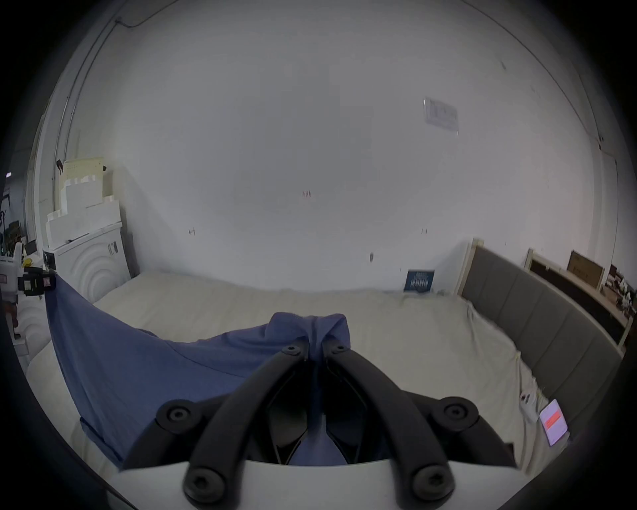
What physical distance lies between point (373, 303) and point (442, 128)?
0.961 metres

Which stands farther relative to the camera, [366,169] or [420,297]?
[420,297]

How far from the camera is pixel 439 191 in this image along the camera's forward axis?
31.54 inches

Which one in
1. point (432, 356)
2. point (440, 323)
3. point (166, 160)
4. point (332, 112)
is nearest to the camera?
point (432, 356)

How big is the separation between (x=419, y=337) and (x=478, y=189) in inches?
34.70

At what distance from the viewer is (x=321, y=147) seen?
755 millimetres

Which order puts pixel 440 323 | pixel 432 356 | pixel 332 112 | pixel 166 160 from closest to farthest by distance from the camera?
pixel 432 356 < pixel 440 323 < pixel 332 112 < pixel 166 160

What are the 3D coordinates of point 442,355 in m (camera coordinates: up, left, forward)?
(-0.338, -0.420, 0.496)

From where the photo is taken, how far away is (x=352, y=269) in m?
0.943

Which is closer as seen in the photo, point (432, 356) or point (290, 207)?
point (432, 356)

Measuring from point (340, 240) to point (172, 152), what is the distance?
1.052m

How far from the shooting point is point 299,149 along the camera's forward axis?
0.760 m

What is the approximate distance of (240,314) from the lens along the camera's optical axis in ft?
2.295

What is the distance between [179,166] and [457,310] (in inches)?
63.05

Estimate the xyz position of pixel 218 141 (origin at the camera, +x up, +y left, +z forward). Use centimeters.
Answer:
(56.0, 49.1, 73.5)

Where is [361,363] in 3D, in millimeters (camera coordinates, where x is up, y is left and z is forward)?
(-48, -19, 74)

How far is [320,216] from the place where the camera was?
2.825ft

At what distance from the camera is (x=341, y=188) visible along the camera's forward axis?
0.817 meters

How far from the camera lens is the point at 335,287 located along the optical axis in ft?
3.199

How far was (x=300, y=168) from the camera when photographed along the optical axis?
78.9cm

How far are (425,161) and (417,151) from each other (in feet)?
0.208

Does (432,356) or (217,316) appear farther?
(217,316)

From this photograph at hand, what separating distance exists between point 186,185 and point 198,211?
16.8 centimetres
